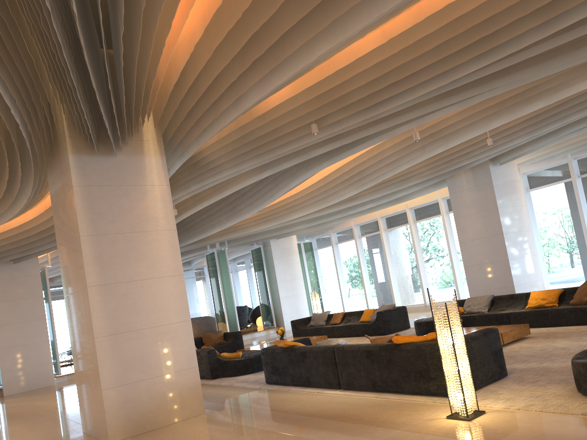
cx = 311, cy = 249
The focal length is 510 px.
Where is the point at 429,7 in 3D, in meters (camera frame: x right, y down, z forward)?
(1.21, -2.47, 5.19)

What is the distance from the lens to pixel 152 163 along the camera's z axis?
22.6 ft

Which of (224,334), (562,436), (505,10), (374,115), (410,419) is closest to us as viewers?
(562,436)

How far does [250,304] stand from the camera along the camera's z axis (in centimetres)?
2613

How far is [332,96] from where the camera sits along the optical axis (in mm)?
6620

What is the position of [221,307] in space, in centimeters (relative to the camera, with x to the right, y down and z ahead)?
(-324, 210, 1837)

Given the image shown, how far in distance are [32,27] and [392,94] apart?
397 centimetres

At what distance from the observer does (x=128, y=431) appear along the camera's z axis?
6.13 meters

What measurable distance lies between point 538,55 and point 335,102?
8.33 feet

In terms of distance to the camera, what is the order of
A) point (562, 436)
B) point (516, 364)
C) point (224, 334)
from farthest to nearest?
1. point (224, 334)
2. point (516, 364)
3. point (562, 436)

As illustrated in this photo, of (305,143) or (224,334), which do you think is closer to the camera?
(305,143)

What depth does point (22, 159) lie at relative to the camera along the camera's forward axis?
25.7ft

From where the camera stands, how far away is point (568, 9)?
5021 millimetres

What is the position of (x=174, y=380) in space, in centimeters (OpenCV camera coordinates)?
(-177, 170, 658)

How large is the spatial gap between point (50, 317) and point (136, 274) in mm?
10078

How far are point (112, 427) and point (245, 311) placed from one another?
16149 millimetres

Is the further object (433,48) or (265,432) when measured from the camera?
(433,48)

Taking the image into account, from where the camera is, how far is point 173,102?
626 cm

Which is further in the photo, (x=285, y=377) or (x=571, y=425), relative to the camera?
(x=285, y=377)

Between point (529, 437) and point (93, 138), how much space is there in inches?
214

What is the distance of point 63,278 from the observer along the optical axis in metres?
7.02

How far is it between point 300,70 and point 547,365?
4.36 m

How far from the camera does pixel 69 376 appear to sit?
14784 millimetres
